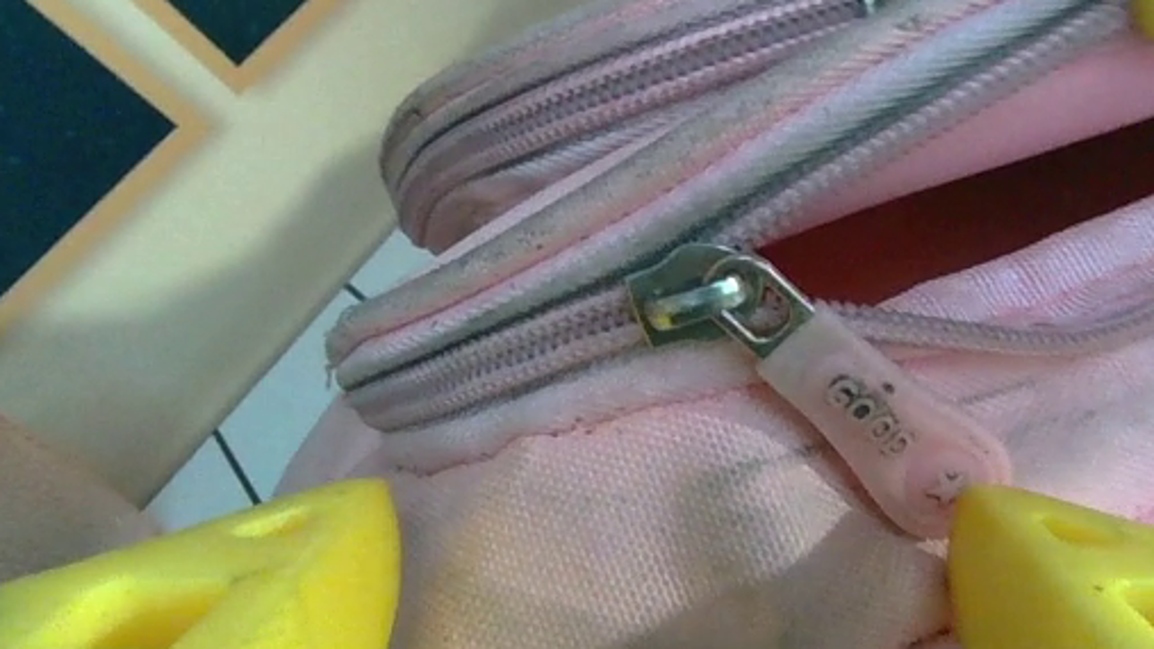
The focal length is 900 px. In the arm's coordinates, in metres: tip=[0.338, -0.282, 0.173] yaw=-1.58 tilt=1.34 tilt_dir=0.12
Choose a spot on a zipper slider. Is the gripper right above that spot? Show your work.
Zipper slider: pixel (697, 294)
Where the gripper would land: (671, 528)
Gap right in the picture ≈ 0.014 m
Gap up in the picture ≈ 0.013 m
Picture right, in the arm's axes = (cos(yaw), sin(yaw)) = (cos(-1.58), sin(-1.58)) = (-0.009, -1.000)
Picture up, in the arm's axes = (-sin(yaw), cos(yaw)) = (1.000, -0.009)
Move = gap right * picture right + gap up * picture up = 0.014 * (-0.009, -1.000) + 0.013 * (1.000, -0.009) = (0.013, -0.014) m
Goal = tip + move = (0.338, -0.282) + (0.013, -0.014) = (0.351, -0.296) m
Distance to move = sqrt(0.013^2 + (-0.014)^2) = 0.019 m
Lined up (within 0.02 m)? 0.019 < 0.02, so yes
